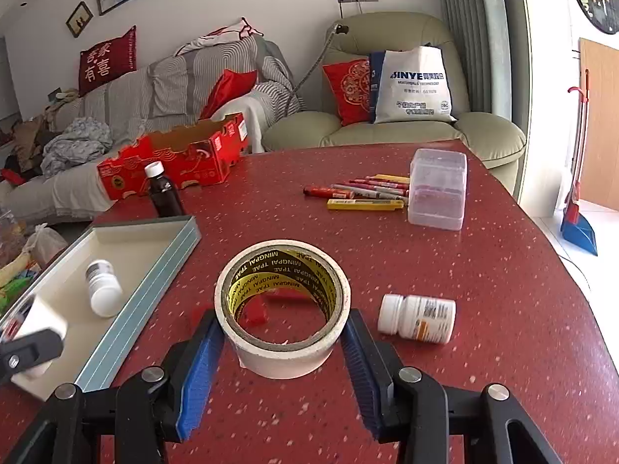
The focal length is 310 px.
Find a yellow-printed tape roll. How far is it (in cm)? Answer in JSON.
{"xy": [272, 264], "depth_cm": 12.2}
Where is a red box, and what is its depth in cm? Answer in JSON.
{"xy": [198, 154], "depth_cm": 53.4}
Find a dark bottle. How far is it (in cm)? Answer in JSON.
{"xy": [162, 192], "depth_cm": 40.7}
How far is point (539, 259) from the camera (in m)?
0.244
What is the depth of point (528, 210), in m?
1.149
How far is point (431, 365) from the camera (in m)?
0.191
